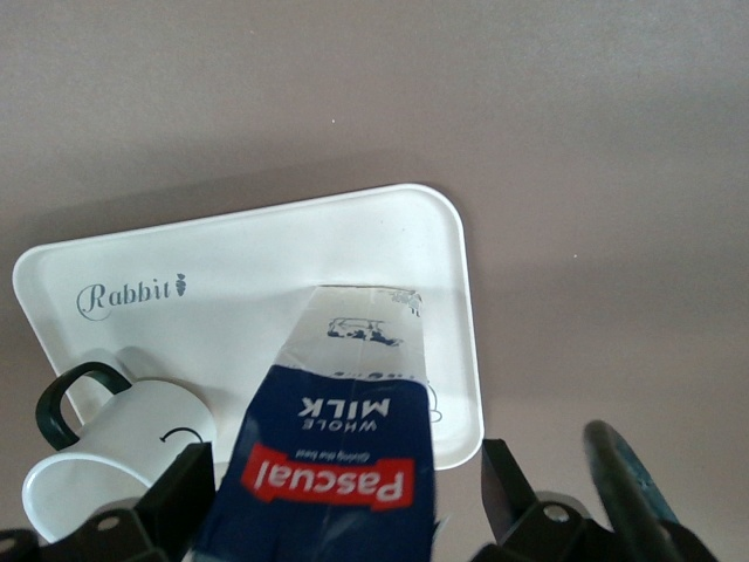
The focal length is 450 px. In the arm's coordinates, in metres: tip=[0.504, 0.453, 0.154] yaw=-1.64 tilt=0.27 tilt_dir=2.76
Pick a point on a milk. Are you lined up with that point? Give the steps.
Milk: at (334, 458)
Where the gripper would land: (373, 314)
Gap right in the picture ≈ -0.002 m
Gap up in the picture ≈ 0.008 m (measured parallel to the ground, though from here the point appears below the landing spot)
Picture right, in the arm's axes = (cos(yaw), sin(yaw)) = (cos(-1.64), sin(-1.64)) = (-0.069, -0.998)
Picture up, in the arm's axes = (-sin(yaw), cos(yaw)) = (0.998, -0.069)
Move = gap right * picture right + gap up * picture up = -0.002 * (-0.069, -0.998) + 0.008 * (0.998, -0.069) = (0.008, 0.001) m
Goal = tip + move = (0.504, 0.453) + (0.008, 0.001) = (0.512, 0.454) m
Length of the move = sqrt(0.008^2 + 0.001^2) = 0.008 m
Lined up (within 0.02 m)? 0.008 < 0.02, so yes
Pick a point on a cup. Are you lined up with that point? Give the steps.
Cup: at (130, 439)
Where the gripper would land: (373, 314)
Gap right in the picture ≈ -0.147 m
Gap up in the picture ≈ -0.073 m
Picture right, in the arm's axes = (cos(yaw), sin(yaw)) = (cos(-1.64), sin(-1.64)) = (-0.069, -0.998)
Picture up, in the arm's axes = (-sin(yaw), cos(yaw)) = (0.998, -0.069)
Move = gap right * picture right + gap up * picture up = -0.147 * (-0.069, -0.998) + (-0.073) * (0.998, -0.069) = (-0.063, 0.152) m
Goal = tip + move = (0.504, 0.453) + (-0.063, 0.152) = (0.441, 0.605) m
Length of the move = sqrt((-0.063)^2 + 0.152^2) = 0.165 m
Lined up (within 0.02 m)? 0.165 >= 0.02, so no
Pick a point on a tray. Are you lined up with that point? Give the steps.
Tray: at (235, 259)
Where the gripper would land: (373, 314)
Gap right in the picture ≈ -0.094 m
Gap up in the picture ≈ 0.021 m
Picture right, in the arm's axes = (cos(yaw), sin(yaw)) = (cos(-1.64), sin(-1.64)) = (-0.069, -0.998)
Picture up, in the arm's axes = (-sin(yaw), cos(yaw)) = (0.998, -0.069)
Move = gap right * picture right + gap up * picture up = -0.094 * (-0.069, -0.998) + 0.021 * (0.998, -0.069) = (0.027, 0.092) m
Goal = tip + move = (0.504, 0.453) + (0.027, 0.092) = (0.531, 0.545) m
Length of the move = sqrt(0.027^2 + 0.092^2) = 0.096 m
Lined up (within 0.02 m)? 0.096 >= 0.02, so no
